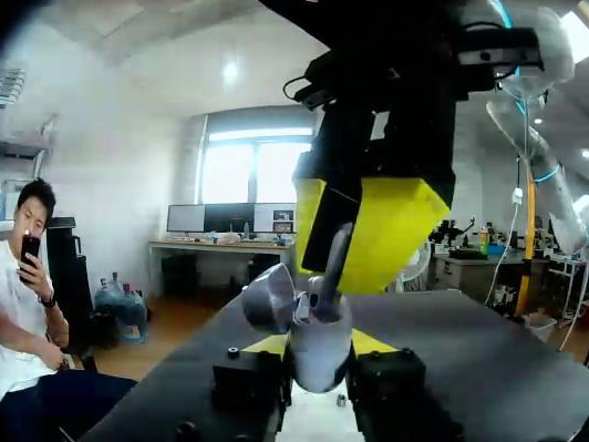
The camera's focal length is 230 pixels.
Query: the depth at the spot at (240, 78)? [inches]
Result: 87 in
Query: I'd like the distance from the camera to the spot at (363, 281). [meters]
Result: 0.07 m
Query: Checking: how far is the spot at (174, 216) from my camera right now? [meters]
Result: 2.64 m
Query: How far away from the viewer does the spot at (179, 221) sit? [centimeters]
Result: 262 cm
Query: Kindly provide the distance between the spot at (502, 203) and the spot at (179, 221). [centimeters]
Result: 411 cm
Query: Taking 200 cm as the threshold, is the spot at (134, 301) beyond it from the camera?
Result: no
